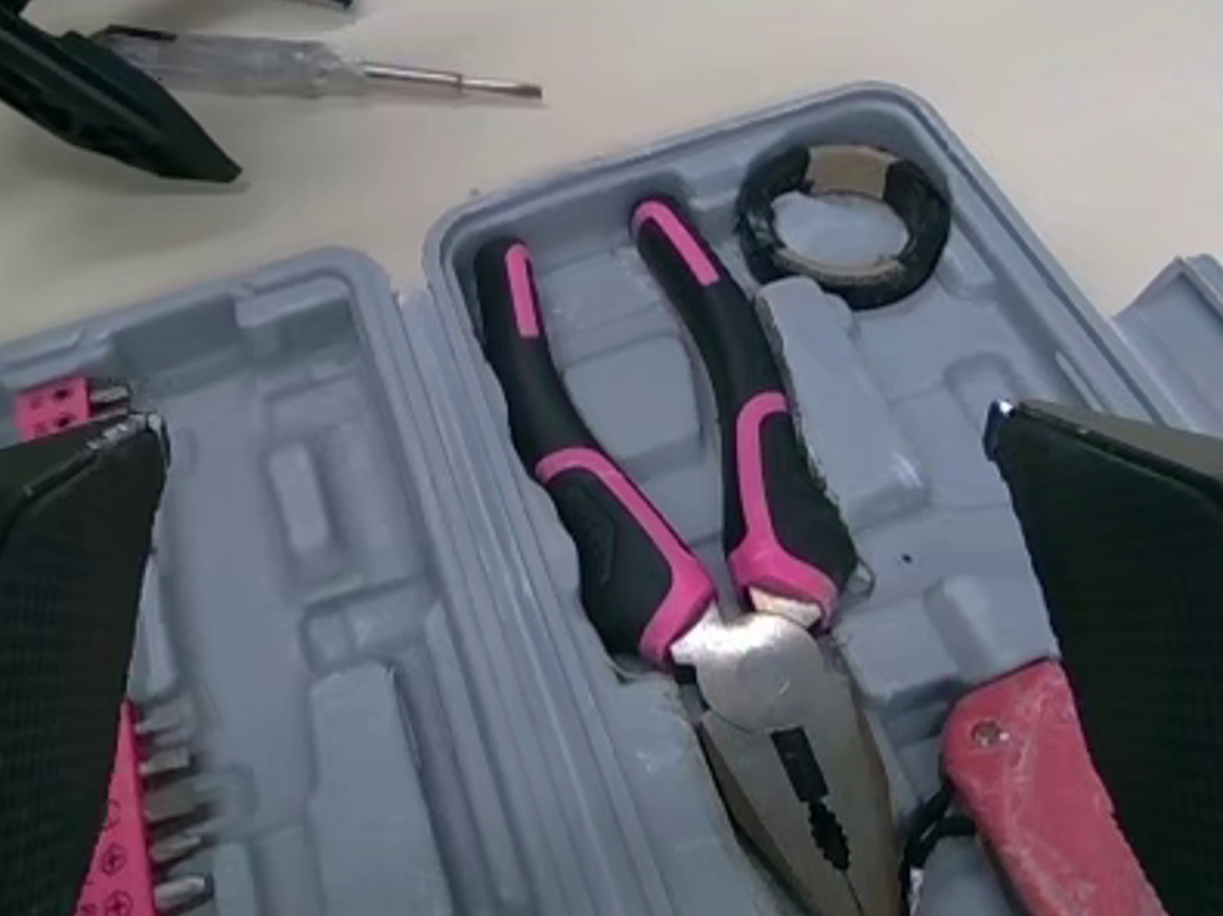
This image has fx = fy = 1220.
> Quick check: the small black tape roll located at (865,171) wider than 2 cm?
yes
